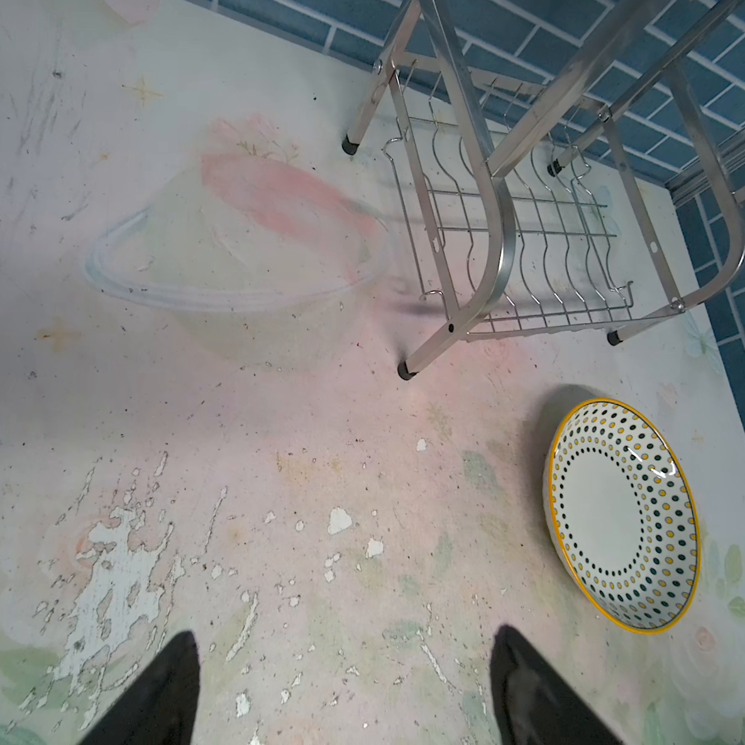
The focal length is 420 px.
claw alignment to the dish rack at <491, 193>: Right by 9 cm and up by 7 cm
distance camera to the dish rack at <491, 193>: 26 cm
